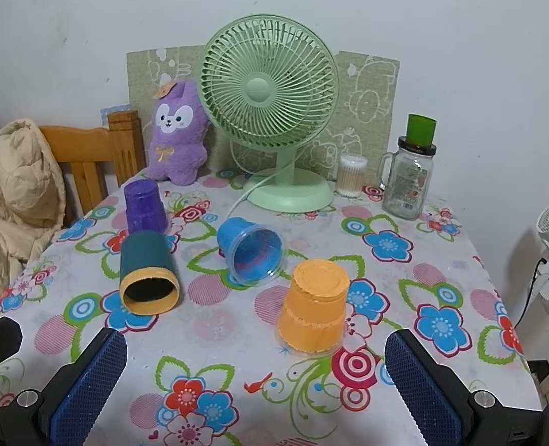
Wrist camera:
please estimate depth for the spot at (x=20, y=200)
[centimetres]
56.4cm.

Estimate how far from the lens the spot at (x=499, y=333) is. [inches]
12.2in.

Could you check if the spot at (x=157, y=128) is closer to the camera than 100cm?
Yes.

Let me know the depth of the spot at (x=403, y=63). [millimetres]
538mm.

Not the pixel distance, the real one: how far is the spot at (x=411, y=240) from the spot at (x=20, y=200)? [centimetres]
84.3cm.

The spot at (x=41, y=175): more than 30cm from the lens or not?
Yes.

